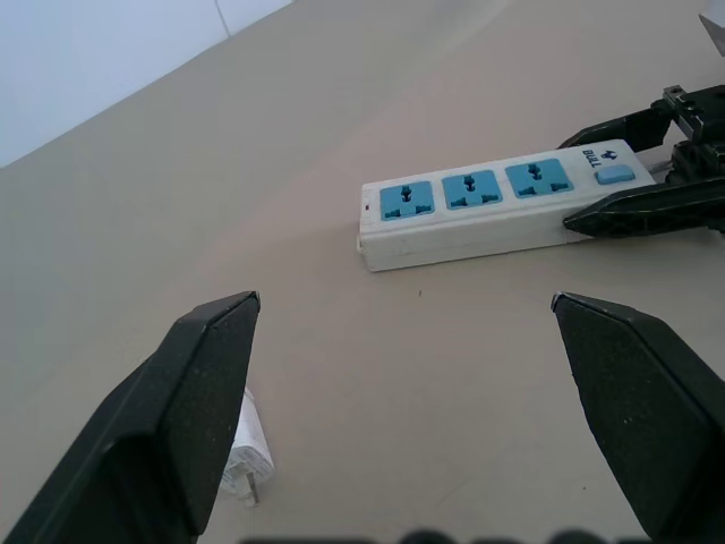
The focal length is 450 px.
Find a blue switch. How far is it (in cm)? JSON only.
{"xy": [613, 175], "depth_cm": 25.5}
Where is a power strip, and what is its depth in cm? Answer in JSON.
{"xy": [500, 206], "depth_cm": 26.2}
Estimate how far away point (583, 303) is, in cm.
9.0
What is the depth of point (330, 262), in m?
0.307
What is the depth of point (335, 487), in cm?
20.6
